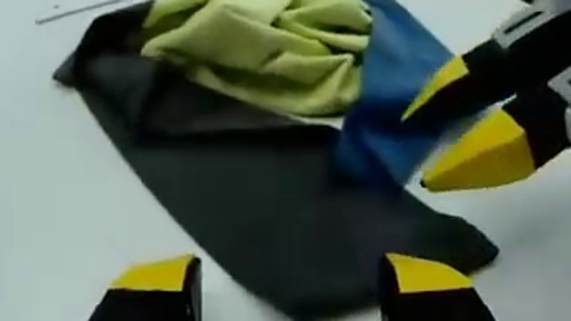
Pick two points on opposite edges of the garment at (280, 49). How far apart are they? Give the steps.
Physical size ≈ 16.0 cm
Endpoints: (142, 49), (365, 49)
Apparent size = 365 − 142 = 223 px
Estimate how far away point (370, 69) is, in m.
0.223
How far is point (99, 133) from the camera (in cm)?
19.0
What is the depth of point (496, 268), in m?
0.137
